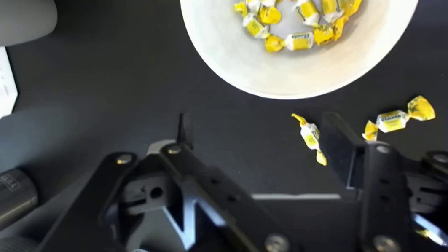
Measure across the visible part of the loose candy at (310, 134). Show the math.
True size ≈ 5.3 cm
Edge pixels: (301, 116), (326, 165)
Size in the image = sqrt((326 - 301)^2 + (165 - 116)^2) = 55 px
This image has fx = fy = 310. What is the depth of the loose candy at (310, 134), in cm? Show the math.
Distance = focal length * true size / size in the image = 310 * 5.3 / 55 = 29.9 cm
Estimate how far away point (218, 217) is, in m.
0.082
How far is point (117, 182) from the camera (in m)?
0.100
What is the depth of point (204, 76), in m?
0.344
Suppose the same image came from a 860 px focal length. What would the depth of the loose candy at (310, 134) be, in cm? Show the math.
Distance = focal length * true size / size in the image = 860 * 5.3 / 55 = 82.9 cm
